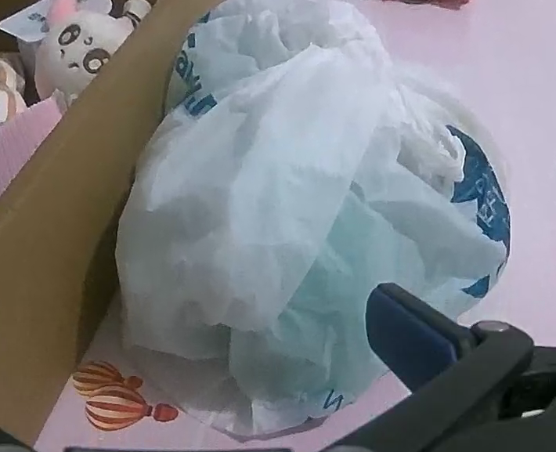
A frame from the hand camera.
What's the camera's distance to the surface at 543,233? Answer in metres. Roughly 0.392 metres from the viewpoint.
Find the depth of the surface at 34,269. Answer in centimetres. Somewhere near 26.3 centimetres.
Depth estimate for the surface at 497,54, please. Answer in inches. The depth is 22.2 inches.
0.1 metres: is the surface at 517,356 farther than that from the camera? no
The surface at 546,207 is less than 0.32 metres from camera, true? no
